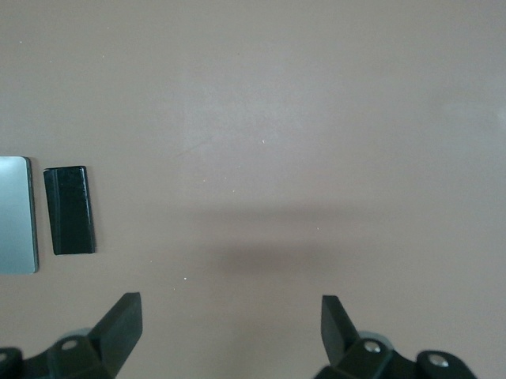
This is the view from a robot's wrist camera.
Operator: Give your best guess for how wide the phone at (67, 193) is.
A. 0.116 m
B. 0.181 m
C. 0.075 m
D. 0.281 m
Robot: C
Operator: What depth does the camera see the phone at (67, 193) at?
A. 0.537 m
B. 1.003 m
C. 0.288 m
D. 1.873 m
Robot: A
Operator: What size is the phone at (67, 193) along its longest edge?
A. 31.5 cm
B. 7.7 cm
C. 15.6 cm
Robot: C
